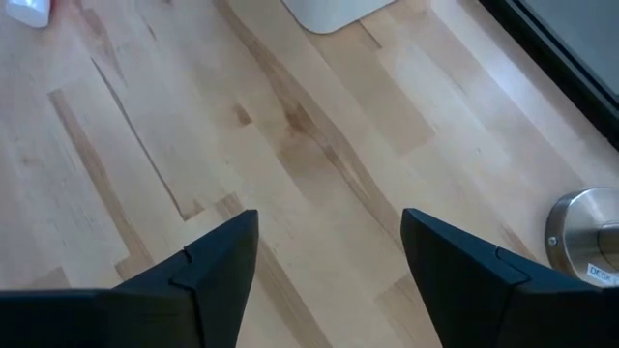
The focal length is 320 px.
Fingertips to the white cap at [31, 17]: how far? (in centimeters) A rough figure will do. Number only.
33
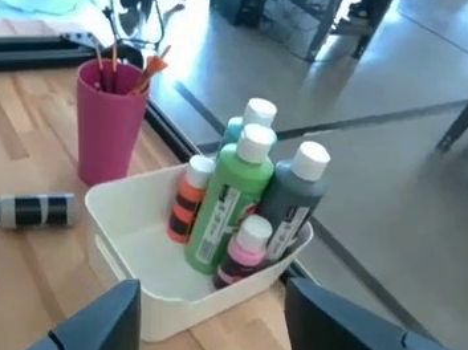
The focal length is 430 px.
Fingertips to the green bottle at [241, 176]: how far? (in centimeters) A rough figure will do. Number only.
26
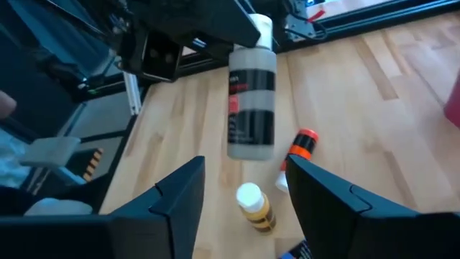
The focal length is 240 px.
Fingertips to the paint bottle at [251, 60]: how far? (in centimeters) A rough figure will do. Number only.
8
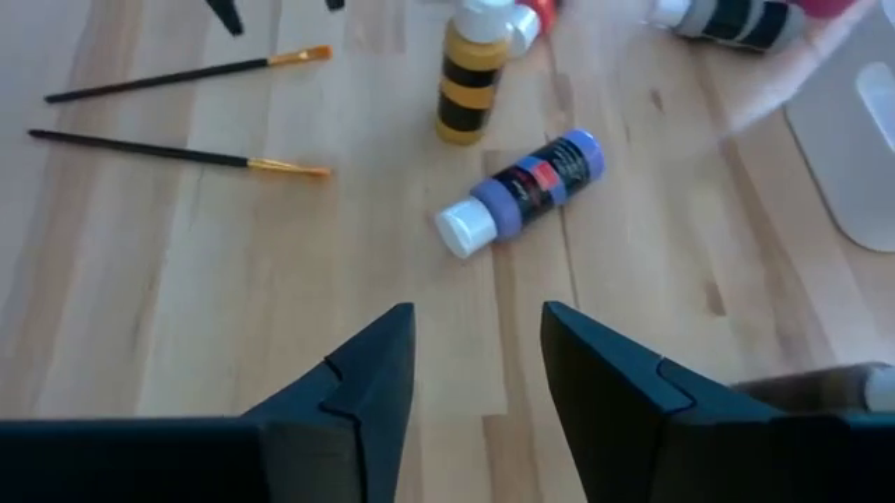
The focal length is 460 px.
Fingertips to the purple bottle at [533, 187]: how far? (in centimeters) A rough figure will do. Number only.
14
